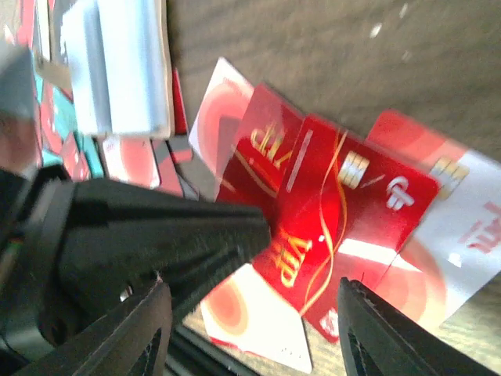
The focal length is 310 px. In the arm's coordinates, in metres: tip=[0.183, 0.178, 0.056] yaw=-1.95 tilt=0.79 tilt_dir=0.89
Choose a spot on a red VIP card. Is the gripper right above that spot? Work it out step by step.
Red VIP card: pixel (352, 203)
Spot straight below the gripper: (328, 254)
Offset right in the image ~ 0.010 m
Offset up in the image ~ 0.024 m
Image right, in the arm's axes = (cos(yaw), sin(yaw)) = (cos(-1.95), sin(-1.95)) = (-0.370, -0.929)
Image up, in the arm's axes = (-sin(yaw), cos(yaw)) = (0.929, -0.370)
Move = offset right * image right + offset up * image up = 0.010 * (-0.370, -0.929) + 0.024 * (0.929, -0.370) = (0.019, -0.018) m
Target = tip + move = (0.183, 0.178) + (0.019, -0.018) = (0.202, 0.160) m
Distance to move = sqrt(0.019**2 + (-0.018)**2) = 0.026 m
Lined up (within 0.02 m)? 0.026 >= 0.02, so no
